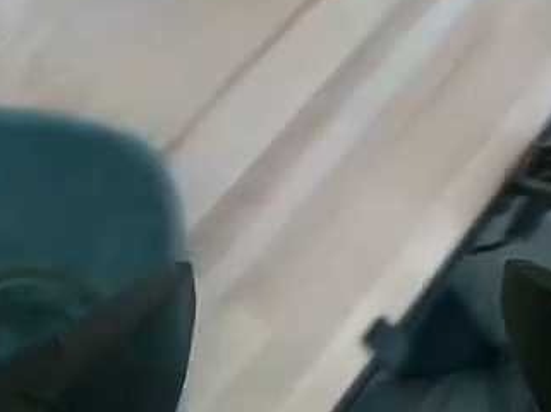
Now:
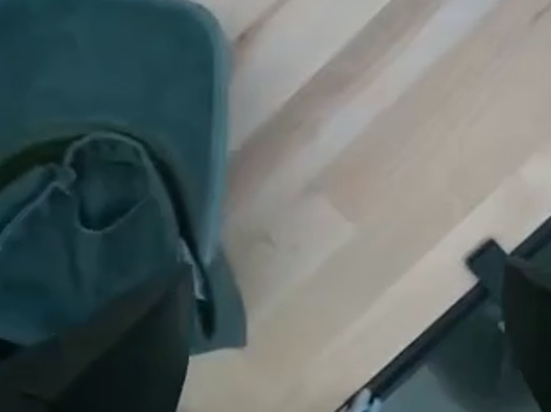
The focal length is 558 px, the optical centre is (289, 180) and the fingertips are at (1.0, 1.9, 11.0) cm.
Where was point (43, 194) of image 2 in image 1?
out of view
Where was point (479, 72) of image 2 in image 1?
[365, 175]
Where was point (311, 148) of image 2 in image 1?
[227, 262]
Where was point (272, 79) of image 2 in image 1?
[191, 196]
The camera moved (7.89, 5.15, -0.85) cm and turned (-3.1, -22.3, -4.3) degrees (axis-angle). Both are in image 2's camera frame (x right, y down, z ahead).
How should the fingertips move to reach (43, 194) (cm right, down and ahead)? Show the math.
Same point in image 1: out of view, so can't triangulate
Depth by eye ~ 30.1 cm
Right of the camera = (x - centre x) * depth / focal length = (43 - 289) * 30.1 / 558 = -13.3 cm
Down from the camera = (y - centre y) * depth / focal length = (194 - 180) * 30.1 / 558 = 0.8 cm
Offset = (right, down, depth) - fingertips = (-13.3, 0.8, 30.1) - (1.0, 1.9, 11.0) = (-14.3, -1.1, 19.1) cm
Would closing now pinch that exact spot? no
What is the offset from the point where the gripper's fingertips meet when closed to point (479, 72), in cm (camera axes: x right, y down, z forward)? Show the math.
Same point in image 1: (365, 175)
Lens distortion: small
Corrected for the turn = (365, 175) rotated by (3.1, 22.3, 4.3) degrees = (614, 157)
Parallax in x = 614 - 479 = 135 px
Pixels from centre = 614 - 289 = 325 px
Depth = (focal length * move right - pixels from centre * move ahead) / parallax = (558 * 7.89 - 325 * (-0.85)) / 135 = (4402.62 - (-276.25)) / 135 = 4678.87 / 135 = 34.7 cm
Right of the camera = (x - centre x) * depth / focal length = (479 - 289) * 34.7 / 558 = 11.8 cm
Down from the camera = (y - centre y) * depth / focal length = (72 - 180) * 34.7 / 558 = -6.7 cm
Offset = (right, down, depth) - fingertips = (11.8, -6.7, 34.7) - (1.0, 1.9, 11.0) = (10.8, -8.6, 23.7) cm
Would closing now pinch that exact spot? no
